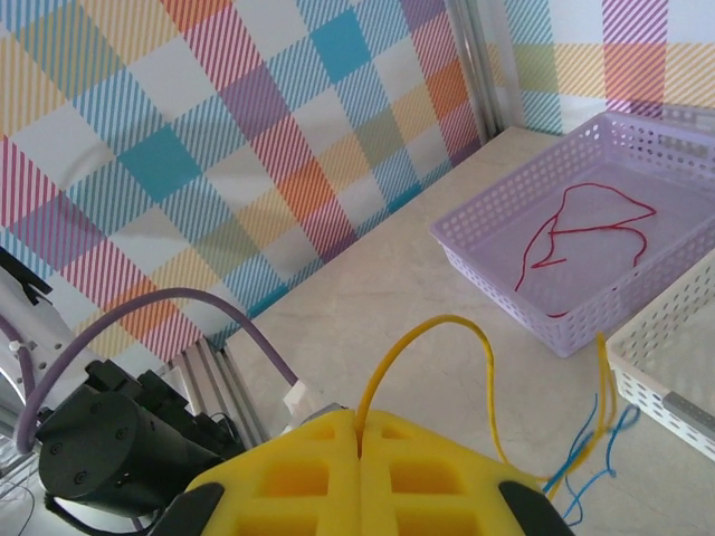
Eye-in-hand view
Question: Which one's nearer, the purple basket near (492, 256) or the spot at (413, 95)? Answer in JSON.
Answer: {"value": "purple basket near (492, 256)"}

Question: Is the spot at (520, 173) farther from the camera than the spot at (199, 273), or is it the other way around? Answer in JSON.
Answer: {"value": "spot at (199, 273)"}

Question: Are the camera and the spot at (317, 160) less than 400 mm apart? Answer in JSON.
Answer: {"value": false}

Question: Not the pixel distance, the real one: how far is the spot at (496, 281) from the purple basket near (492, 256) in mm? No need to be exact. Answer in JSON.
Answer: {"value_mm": 151}

